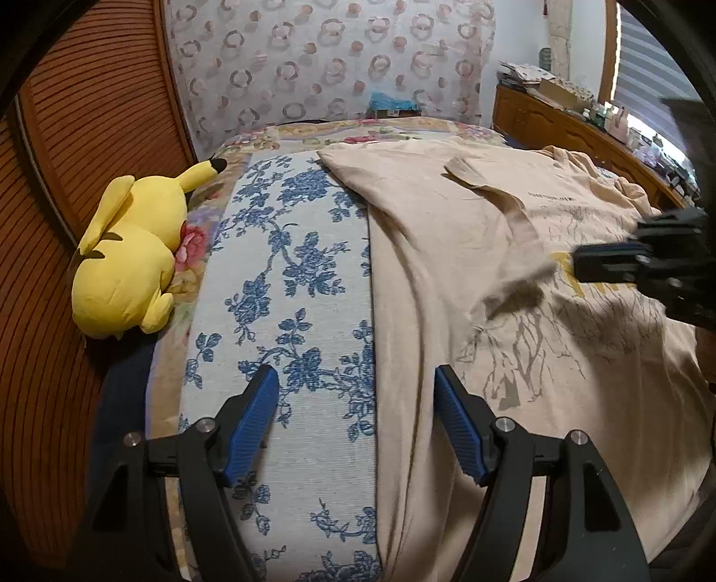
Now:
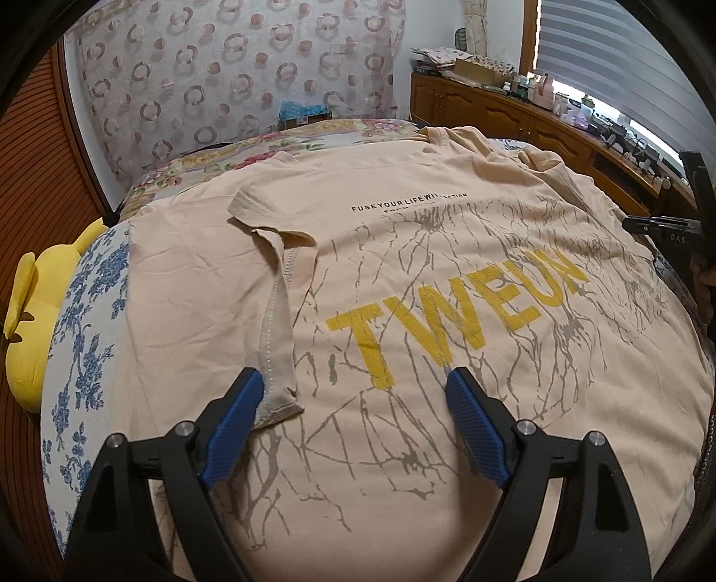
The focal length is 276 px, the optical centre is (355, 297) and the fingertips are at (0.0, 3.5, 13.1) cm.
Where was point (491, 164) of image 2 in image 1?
[601, 186]
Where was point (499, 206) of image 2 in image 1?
[610, 216]
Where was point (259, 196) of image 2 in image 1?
[471, 165]
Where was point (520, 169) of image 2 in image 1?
[620, 194]
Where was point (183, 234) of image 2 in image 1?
[404, 173]
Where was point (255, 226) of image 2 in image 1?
[476, 185]
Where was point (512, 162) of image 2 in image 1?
[614, 188]
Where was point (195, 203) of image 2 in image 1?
[398, 153]
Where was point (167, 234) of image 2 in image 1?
[389, 170]
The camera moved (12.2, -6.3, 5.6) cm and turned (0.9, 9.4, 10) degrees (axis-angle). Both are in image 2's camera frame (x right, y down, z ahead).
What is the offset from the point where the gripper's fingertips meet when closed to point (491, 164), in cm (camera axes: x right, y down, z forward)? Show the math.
In image 1: (601, 186)
Lens distortion: too large to triangulate
Depth ≈ 23.1 cm
Right of the camera ≈ 13.9 cm
Down from the camera ≈ -13.5 cm
From the fingertips = (right, down, depth) − fingertips = (13.9, -13.5, 23.1) − (0.0, 3.5, 13.1) = (13.9, -17.0, 10.0) cm
Between the fingers? no
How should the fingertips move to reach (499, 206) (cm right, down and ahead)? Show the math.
In image 1: (610, 216)
Lens distortion: too large to triangulate
Depth ≈ 19.8 cm
Right of the camera ≈ 12.0 cm
Down from the camera ≈ -7.6 cm
From the fingertips = (right, down, depth) − fingertips = (12.0, -7.6, 19.8) − (0.0, 3.5, 13.1) = (12.0, -11.1, 6.7) cm
Between the fingers? no
